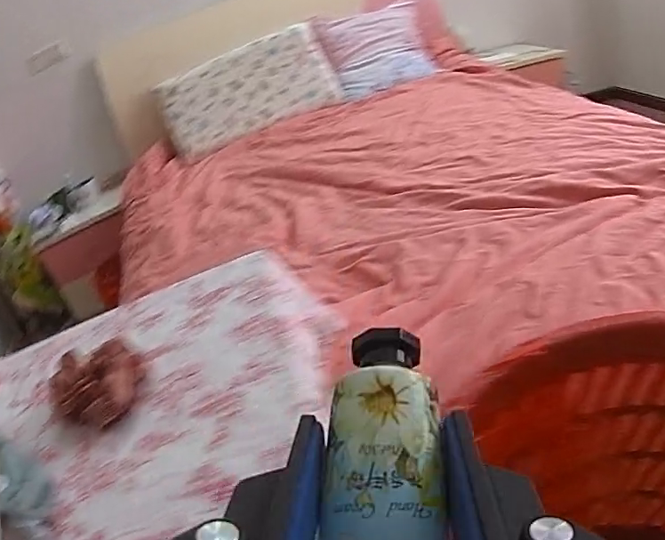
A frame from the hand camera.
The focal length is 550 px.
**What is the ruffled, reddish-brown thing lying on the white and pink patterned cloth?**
A hair scrunchie

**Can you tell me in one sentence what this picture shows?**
A gripper holds a tube of hand cream in a bedroom, with a bed, a patterned cloth surface and a red plastic basket in view.

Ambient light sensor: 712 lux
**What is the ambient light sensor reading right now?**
712 lux

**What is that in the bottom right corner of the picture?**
A red plastic basket

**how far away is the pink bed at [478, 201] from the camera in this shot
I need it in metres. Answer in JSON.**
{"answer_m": 1.11}

